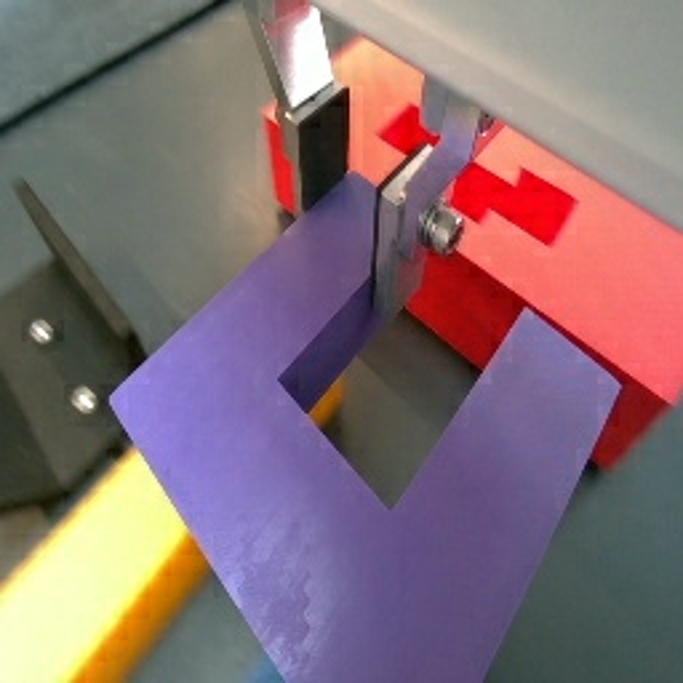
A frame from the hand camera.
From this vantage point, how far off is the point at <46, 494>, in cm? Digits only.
19.0

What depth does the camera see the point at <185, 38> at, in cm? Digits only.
40.6

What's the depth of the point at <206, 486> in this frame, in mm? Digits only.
111

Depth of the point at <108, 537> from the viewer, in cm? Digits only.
15.7

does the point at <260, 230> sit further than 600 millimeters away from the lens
nope

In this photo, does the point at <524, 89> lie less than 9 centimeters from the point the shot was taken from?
yep

